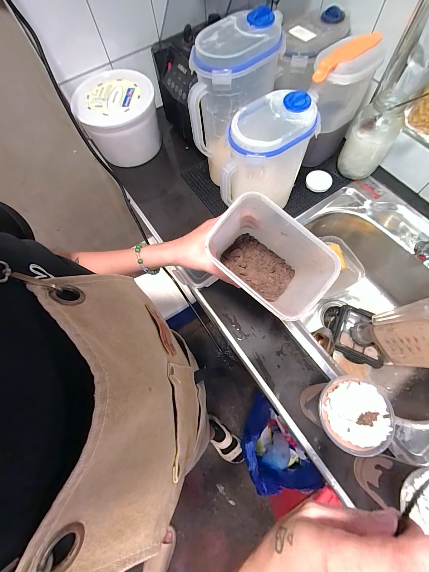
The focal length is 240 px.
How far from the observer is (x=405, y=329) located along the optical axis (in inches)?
20.75

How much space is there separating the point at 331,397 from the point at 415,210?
571 millimetres

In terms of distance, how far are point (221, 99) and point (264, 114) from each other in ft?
0.280

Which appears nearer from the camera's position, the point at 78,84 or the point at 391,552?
the point at 391,552

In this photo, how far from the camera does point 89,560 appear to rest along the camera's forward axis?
0.156 metres

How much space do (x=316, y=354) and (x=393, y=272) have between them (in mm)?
350

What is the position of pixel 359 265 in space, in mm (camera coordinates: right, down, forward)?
(404, -57, 671)

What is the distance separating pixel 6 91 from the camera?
23.32 inches

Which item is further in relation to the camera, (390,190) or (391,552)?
(390,190)

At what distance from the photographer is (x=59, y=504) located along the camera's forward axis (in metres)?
0.136

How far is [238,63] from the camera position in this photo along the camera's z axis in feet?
1.279

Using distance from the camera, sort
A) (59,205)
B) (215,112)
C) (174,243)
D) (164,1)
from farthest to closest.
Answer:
(59,205) > (164,1) > (215,112) > (174,243)

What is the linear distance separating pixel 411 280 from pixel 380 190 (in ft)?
0.812

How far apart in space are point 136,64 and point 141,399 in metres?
0.844

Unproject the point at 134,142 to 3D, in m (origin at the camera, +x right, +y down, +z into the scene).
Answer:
(-0.210, -0.375, 0.634)

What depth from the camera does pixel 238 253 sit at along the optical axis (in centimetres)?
42.7

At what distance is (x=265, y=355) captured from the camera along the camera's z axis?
495 mm

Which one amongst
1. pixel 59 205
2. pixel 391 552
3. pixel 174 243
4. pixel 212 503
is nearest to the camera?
pixel 391 552

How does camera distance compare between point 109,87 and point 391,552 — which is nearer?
point 391,552

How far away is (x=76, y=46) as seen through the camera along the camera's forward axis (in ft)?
1.844

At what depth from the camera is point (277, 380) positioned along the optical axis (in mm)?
474

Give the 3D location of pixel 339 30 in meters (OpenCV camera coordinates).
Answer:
(0.256, -0.521, 0.493)

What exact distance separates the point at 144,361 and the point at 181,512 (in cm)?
128.3
